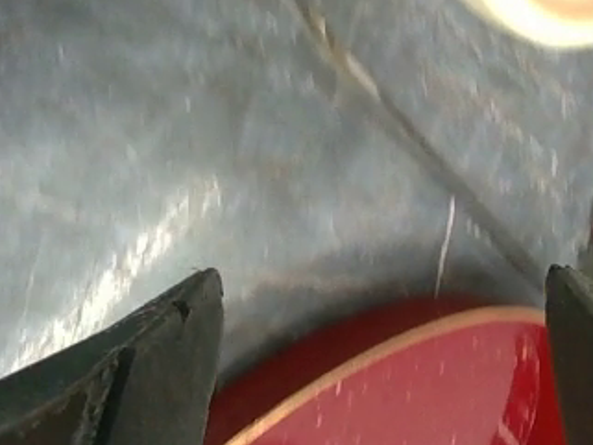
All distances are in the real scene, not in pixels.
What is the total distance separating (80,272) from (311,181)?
71mm

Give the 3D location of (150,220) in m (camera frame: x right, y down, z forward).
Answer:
(-0.038, -0.001, 0.199)

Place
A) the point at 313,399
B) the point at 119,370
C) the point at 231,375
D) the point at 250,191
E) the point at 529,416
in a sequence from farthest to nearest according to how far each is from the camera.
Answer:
the point at 529,416 → the point at 313,399 → the point at 231,375 → the point at 250,191 → the point at 119,370

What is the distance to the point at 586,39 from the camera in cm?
23.6

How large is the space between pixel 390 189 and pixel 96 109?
0.11 metres

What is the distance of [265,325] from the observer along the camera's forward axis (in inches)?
9.61

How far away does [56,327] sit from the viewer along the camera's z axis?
0.20 m

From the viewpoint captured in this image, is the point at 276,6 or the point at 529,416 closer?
the point at 276,6

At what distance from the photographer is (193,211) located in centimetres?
20.5

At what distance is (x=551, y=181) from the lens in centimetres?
29.7

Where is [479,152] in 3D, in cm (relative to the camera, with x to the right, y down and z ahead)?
(6.8, -2.6, 26.1)

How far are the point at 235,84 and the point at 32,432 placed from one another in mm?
128

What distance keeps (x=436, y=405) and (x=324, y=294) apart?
11.1 cm

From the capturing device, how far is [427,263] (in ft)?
0.91

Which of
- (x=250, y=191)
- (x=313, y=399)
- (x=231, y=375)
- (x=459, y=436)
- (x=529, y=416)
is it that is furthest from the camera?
(x=529, y=416)

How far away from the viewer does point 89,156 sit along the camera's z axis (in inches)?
7.11

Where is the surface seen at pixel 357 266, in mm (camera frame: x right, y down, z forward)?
(22, 15, 255)

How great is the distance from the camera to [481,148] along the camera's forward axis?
0.26 m

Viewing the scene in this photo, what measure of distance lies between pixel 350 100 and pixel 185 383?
4.51 inches

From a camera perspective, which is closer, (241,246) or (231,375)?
(241,246)

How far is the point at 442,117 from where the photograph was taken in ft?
0.79

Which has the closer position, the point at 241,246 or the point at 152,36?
the point at 152,36

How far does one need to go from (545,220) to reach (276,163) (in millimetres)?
152
